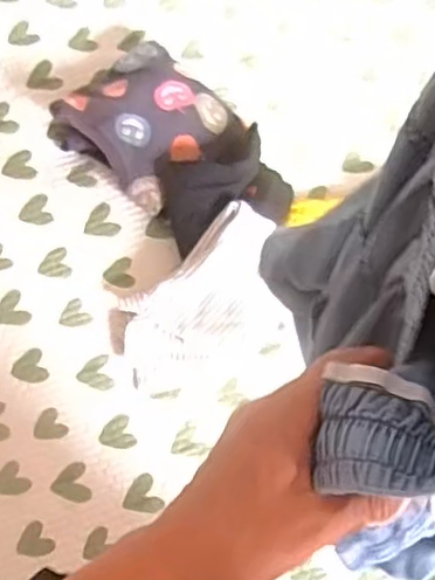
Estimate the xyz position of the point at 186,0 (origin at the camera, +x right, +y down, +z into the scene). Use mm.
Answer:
(-48, -421, 1197)

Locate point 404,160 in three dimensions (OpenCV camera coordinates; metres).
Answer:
(0.084, -0.056, 0.350)

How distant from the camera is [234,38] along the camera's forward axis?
1.186 meters

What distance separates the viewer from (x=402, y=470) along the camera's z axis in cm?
27.8

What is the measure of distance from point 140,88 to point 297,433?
2.692 ft

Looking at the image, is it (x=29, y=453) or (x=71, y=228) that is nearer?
(x=29, y=453)

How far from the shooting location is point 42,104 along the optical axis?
1.123 m

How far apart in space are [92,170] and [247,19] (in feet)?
1.118

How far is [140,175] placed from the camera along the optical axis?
1031 millimetres

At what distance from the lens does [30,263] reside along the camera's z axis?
3.371 feet

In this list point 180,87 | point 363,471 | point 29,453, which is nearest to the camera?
point 363,471

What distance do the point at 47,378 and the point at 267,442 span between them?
69.9 cm

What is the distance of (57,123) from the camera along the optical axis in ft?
3.598

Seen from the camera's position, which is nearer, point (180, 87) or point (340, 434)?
point (340, 434)

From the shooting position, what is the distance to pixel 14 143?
1102mm

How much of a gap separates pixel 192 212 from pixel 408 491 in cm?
76.9

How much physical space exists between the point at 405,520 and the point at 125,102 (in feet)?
2.687

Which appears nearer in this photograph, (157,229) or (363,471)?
(363,471)

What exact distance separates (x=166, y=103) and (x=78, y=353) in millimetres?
358

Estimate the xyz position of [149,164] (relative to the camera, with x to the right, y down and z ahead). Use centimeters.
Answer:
(-9.5, -16.6, 105.1)

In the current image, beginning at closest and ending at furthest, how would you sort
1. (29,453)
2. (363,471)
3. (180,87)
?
(363,471)
(29,453)
(180,87)

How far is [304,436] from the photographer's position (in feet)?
1.069

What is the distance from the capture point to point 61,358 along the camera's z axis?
981 mm
